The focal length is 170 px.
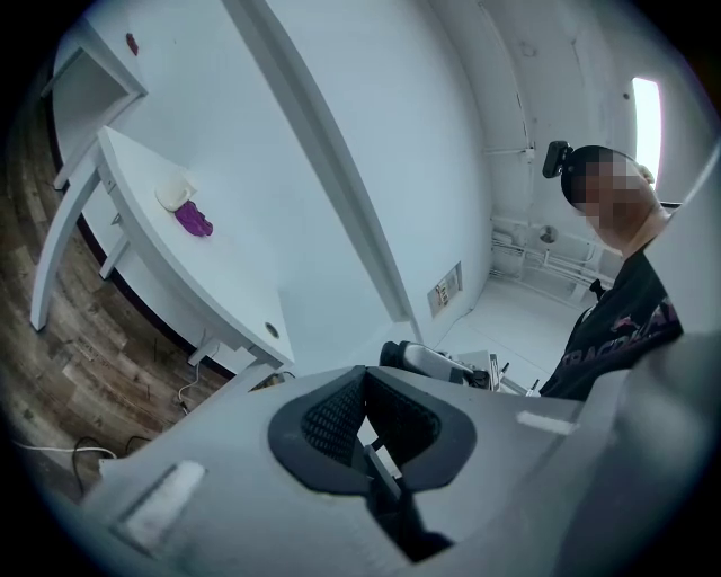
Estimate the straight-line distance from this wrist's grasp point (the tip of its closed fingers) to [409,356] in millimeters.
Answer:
47

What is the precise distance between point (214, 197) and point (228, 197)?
0.220 feet

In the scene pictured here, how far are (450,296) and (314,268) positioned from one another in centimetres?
147.3

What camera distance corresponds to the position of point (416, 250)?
1192 mm

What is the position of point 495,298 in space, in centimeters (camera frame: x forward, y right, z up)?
(200.5, 180.2, -20.4)

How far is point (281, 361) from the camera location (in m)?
0.451

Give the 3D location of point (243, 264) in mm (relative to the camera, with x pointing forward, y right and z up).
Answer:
(653, -524, 83)

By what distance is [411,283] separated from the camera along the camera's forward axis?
1.282 metres

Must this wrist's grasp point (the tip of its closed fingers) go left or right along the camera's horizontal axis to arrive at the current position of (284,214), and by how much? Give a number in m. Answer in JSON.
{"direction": "left", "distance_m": 0.421}

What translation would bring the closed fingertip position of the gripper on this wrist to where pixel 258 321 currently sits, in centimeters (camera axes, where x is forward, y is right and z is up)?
(33.9, -31.8, -6.0)

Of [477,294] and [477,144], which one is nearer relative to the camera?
[477,144]

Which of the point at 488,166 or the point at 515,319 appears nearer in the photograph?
the point at 488,166

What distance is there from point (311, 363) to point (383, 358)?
51.07 inches

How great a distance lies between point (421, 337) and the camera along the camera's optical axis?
166.1cm

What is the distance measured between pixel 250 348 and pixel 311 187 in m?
0.812

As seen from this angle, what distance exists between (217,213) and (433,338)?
2.120 meters

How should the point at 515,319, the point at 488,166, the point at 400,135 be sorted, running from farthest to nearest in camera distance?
the point at 515,319, the point at 488,166, the point at 400,135

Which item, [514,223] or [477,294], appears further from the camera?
[477,294]

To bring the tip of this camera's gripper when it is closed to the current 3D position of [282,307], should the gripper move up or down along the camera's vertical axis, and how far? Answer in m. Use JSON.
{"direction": "down", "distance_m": 0.092}

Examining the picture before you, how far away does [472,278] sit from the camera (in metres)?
1.869

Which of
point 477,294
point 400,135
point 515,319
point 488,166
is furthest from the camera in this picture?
point 477,294

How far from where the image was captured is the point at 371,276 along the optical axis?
4.045 ft

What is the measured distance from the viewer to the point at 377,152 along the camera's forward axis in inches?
31.47

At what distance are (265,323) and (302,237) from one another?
1.858 feet

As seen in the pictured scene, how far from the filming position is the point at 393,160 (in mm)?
863

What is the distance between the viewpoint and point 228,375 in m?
0.903

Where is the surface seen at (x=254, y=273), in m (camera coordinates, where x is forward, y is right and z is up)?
(0.717, -0.514, 0.047)
